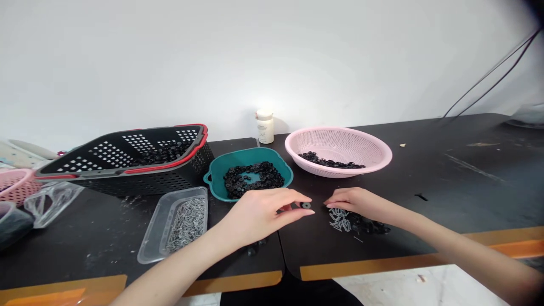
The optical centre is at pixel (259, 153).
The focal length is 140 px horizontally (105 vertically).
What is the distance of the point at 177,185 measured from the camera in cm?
38.0

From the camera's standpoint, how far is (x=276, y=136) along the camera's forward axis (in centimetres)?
61.2

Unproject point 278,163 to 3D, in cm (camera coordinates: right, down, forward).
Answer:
(6.0, 4.1, 41.7)

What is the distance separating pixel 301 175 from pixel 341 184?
11.8 cm

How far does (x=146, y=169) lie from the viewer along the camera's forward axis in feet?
0.91

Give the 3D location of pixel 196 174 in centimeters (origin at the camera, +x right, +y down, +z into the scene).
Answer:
(-17.2, 7.9, 37.3)

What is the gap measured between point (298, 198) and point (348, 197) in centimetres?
17.4

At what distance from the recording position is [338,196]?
0.30 meters

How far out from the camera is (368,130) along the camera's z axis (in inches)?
26.61

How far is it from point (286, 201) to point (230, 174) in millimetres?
307

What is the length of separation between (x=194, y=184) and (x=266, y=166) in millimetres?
226

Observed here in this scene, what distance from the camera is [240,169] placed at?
0.47 metres

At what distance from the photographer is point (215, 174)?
0.39m

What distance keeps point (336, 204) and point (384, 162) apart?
191mm

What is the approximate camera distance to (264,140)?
58.2 cm

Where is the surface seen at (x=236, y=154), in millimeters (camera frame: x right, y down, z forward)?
(-74, 6, 453)

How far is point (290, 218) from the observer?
178mm
